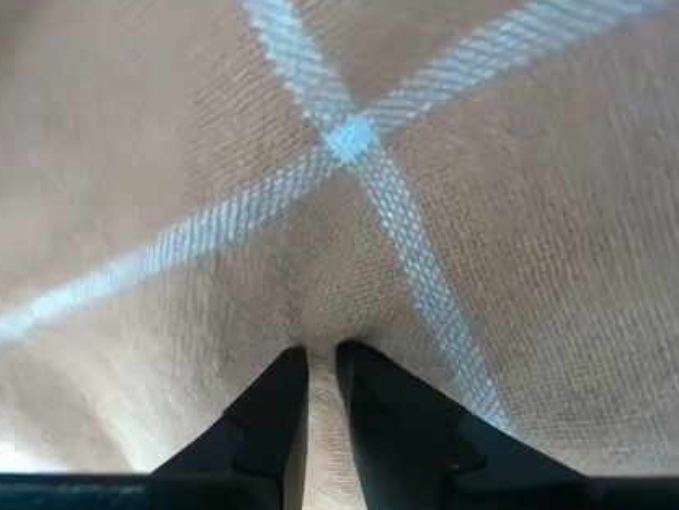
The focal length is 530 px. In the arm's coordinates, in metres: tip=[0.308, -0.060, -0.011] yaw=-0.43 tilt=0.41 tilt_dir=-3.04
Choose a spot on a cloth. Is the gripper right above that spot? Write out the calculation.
Cloth: pixel (322, 363)
Where the gripper would land: (329, 374)
Gap right in the image ≈ -0.001 m
Gap up in the image ≈ 0.003 m
Image right, in the arm's axes = (cos(yaw), sin(yaw)) = (cos(-0.43), sin(-0.43)) = (0.909, -0.417)
Image up, in the arm's axes = (-sin(yaw), cos(yaw)) = (0.417, 0.909)
Move = gap right * image right + gap up * image up = -0.001 * (0.909, -0.417) + 0.003 * (0.417, 0.909) = (0.000, 0.003) m
New position = tip + move = (0.308, -0.060) + (0.000, 0.003) = (0.308, -0.057) m
Distance to move = sqrt(0.000^2 + 0.003^2) = 0.003 m
Lined up (within 0.02 m)? 0.003 < 0.02, so yes
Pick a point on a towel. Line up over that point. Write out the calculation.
Towel: pixel (322, 331)
Where the gripper would land: (329, 374)
Gap right in the image ≈ -0.002 m
Gap up in the image ≈ 0.011 m
Image right, in the arm's axes = (cos(yaw), sin(yaw)) = (cos(-0.43), sin(-0.43)) = (0.909, -0.417)
Image up, in the arm's axes = (-sin(yaw), cos(yaw)) = (0.417, 0.909)
Move = gap right * image right + gap up * image up = -0.002 * (0.909, -0.417) + 0.011 * (0.417, 0.909) = (0.003, 0.011) m
New position = tip + move = (0.308, -0.060) + (0.003, 0.011) = (0.311, -0.049) m
Distance to move = sqrt(0.003^2 + 0.011^2) = 0.011 m
Lined up to begin with (within 0.02 m)? 0.011 < 0.02, so yes
